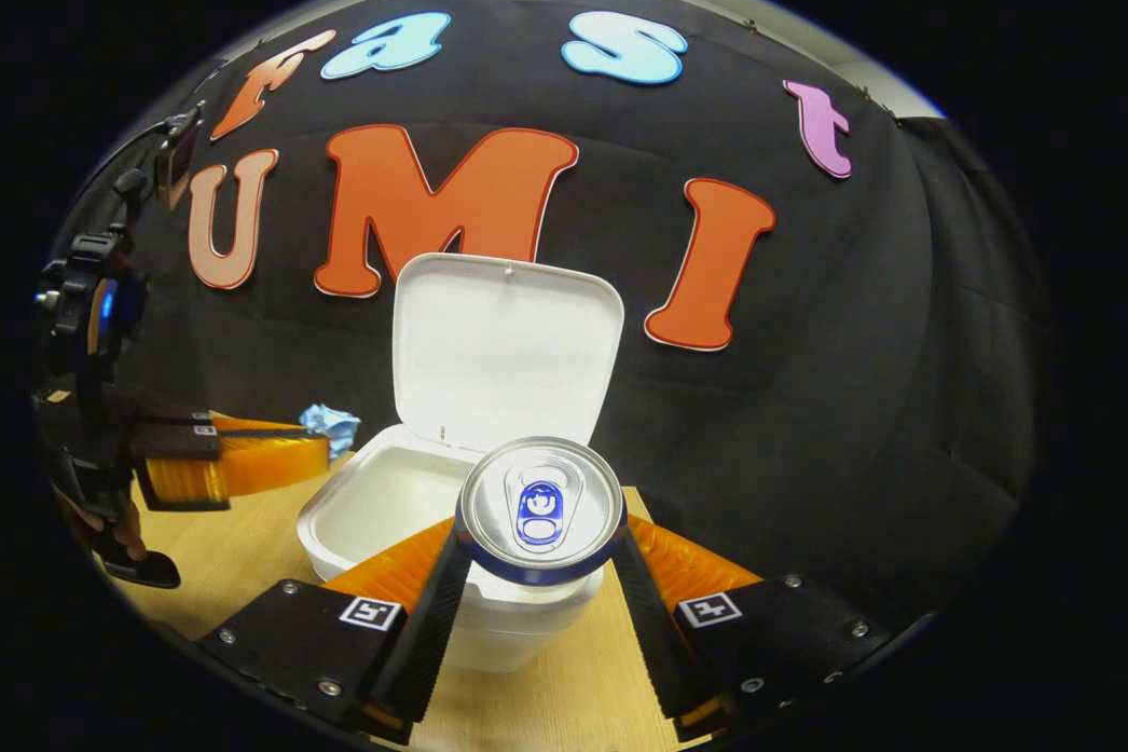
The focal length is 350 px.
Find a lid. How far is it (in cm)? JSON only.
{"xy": [506, 324], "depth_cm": 27.3}
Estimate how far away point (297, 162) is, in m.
0.337
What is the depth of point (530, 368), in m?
0.286
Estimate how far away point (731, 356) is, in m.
0.507
